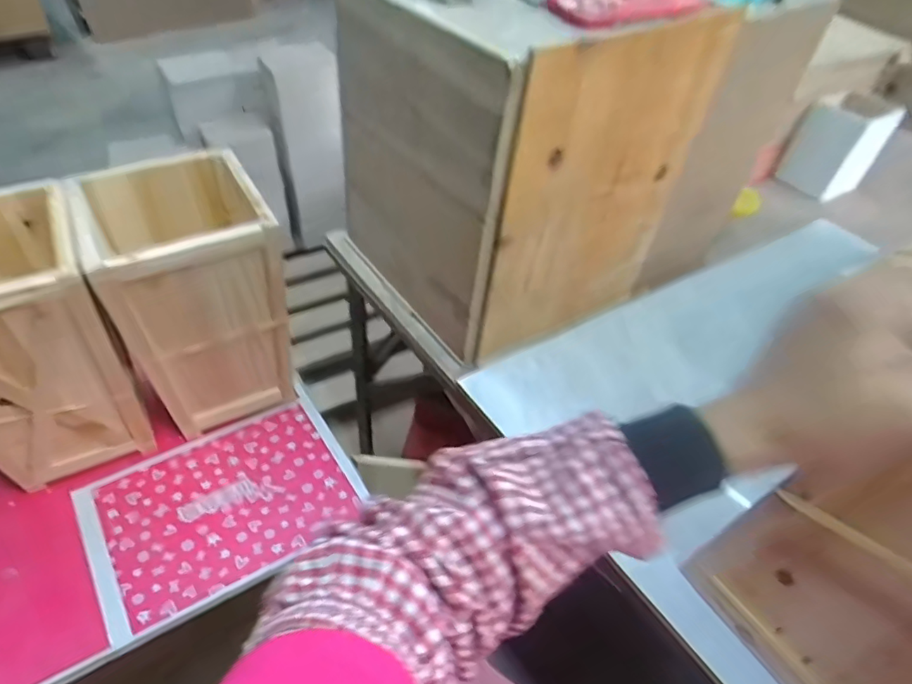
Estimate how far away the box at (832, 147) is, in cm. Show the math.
Edge pixels: (871, 95), (804, 194)
Physical size ~ 21.8 cm
Size in the image = sqrt((871 - 804)**2 + (194 - 95)**2) = 120 px
Focal length ~ 550 px
Depth = focal length * physical size / size in the image = 550 * 21.8 / 120 = 99.9 cm
